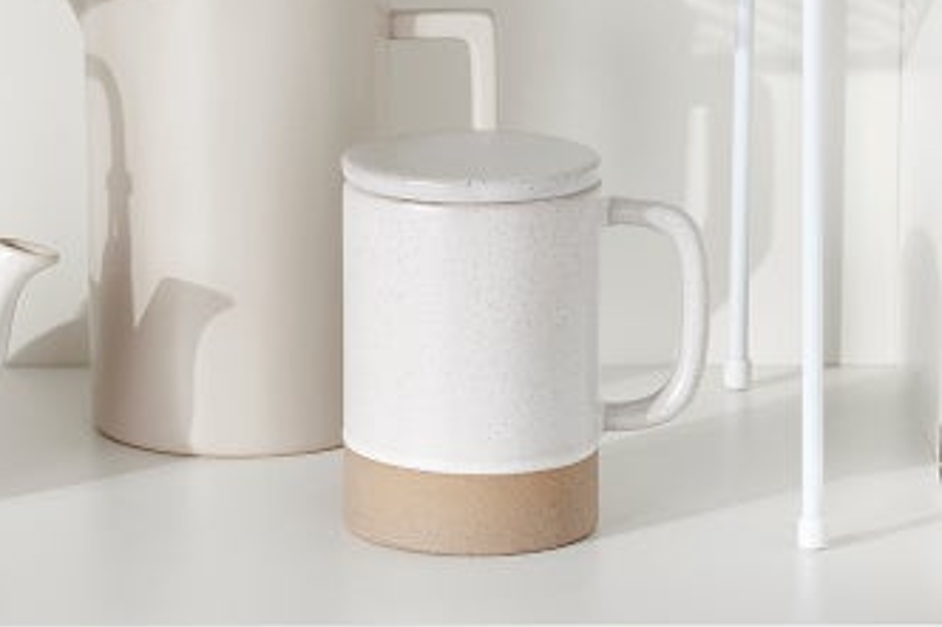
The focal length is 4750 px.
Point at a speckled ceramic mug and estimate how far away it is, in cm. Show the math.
Location: (486, 336)
Edges: (475, 551), (497, 131)
Apparent size = √((497 - 475)² + (551 - 131)²) = 421 px
Actual size ≈ 13.7 cm
Depth = focal length · actual size / apparent size = 4750 · 13.7 / 421 = 154.6 cm
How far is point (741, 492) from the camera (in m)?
1.612
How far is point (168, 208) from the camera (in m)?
1.629
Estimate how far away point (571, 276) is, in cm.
155.5
